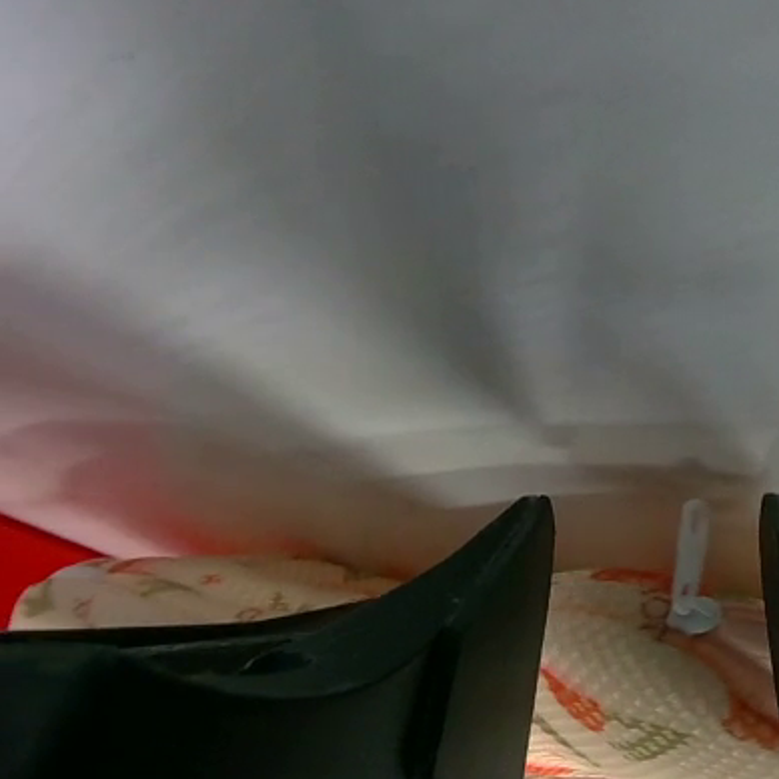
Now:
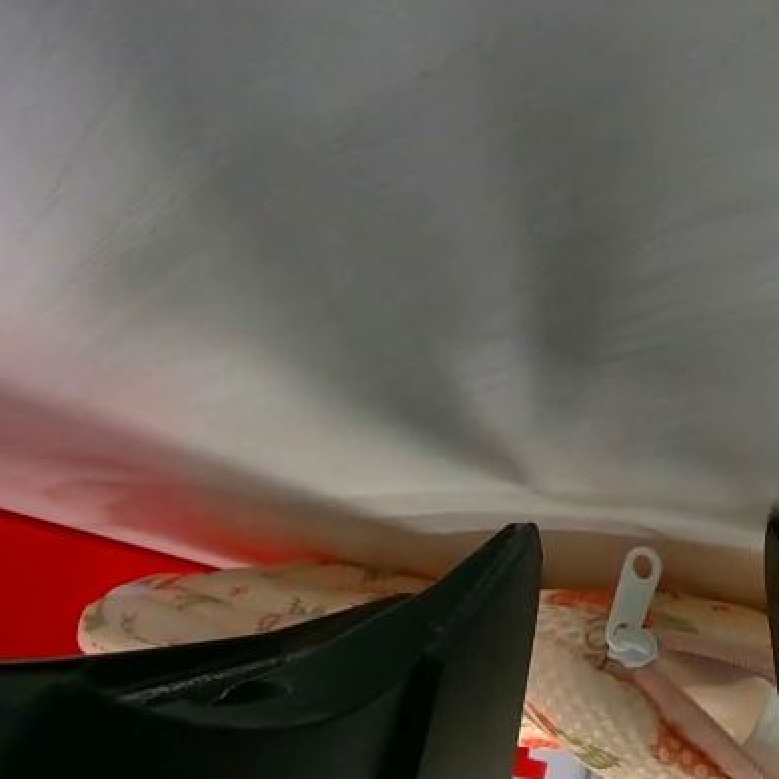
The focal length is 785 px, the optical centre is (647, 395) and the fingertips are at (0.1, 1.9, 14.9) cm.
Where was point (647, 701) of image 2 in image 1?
[715, 673]
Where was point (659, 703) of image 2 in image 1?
[728, 674]
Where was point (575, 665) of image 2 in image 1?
[632, 638]
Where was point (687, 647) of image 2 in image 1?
[749, 616]
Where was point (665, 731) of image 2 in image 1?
[738, 704]
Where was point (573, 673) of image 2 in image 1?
[631, 647]
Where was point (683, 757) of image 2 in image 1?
[761, 731]
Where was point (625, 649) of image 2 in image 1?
[688, 612]
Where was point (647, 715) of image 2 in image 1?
[717, 688]
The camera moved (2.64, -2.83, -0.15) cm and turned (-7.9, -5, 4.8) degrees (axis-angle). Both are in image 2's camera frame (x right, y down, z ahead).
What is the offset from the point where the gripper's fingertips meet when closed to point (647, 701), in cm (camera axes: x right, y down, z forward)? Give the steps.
In image 1: (715, 673)
Lens distortion: small
With the camera's turn undone = (715, 673) rotated by (7.9, 5, -4.8) degrees = (799, 550)
Disparity in x = 799 - 647 = 152 px
Pixels from centre = 799 - 647 = 152 px
Depth = (focal length * move right - pixels from centre * move ahead) / disparity = (785 * 2.64 - 152 * (-0.15)) / 152 = (2072.4 - (-22.8)) / 152 = 2095.2 / 152 = 13.8 cm
Right of the camera = (x - centre x) * depth / focal length = (647 - 647) * 13.8 / 785 = 0.0 cm
Down from the camera = (y - centre y) * depth / focal length = (701 - 395) * 13.8 / 785 = 5.4 cm
Offset = (right, down, depth) - fingertips = (0.0, 5.4, 13.8) - (0.1, 1.9, 14.9) = (-0.1, 3.5, -1.1) cm
Between the fingers? maybe
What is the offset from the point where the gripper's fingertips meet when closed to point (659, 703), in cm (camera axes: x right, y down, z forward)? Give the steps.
In image 1: (728, 674)
Lens distortion: small
With the camera's turn undone = (728, 674) rotated by (7.9, 5, -4.8) degrees = (812, 550)
Disparity in x = 812 - 659 = 153 px
Pixels from centre = 812 - 647 = 165 px
Depth = (focal length * move right - pixels from centre * move ahead) / disparity = (785 * 2.64 - 165 * (-0.15)) / 153 = (2072.4 - (-24.75)) / 153 = 2097.15 / 153 = 13.7 cm
Right of the camera = (x - centre x) * depth / focal length = (659 - 647) * 13.7 / 785 = 0.2 cm
Down from the camera = (y - centre y) * depth / focal length = (703 - 395) * 13.7 / 785 = 5.4 cm
Offset = (right, down, depth) - fingertips = (0.2, 5.4, 13.7) - (0.1, 1.9, 14.9) = (0.1, 3.5, -1.2) cm
Between the fingers? maybe
